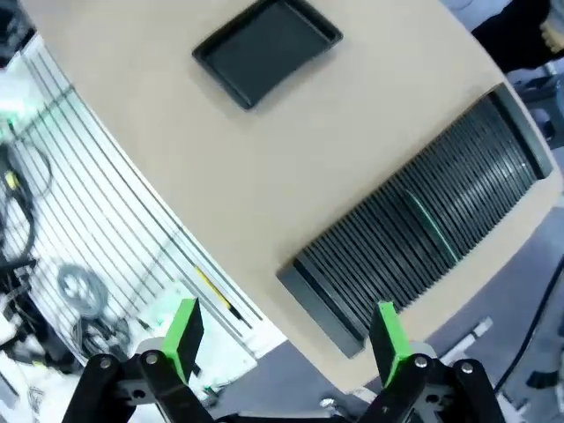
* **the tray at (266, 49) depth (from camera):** 44.4 cm
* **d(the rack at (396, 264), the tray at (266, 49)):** 38.8 cm
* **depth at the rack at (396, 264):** 45.5 cm
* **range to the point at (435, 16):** 42.6 cm
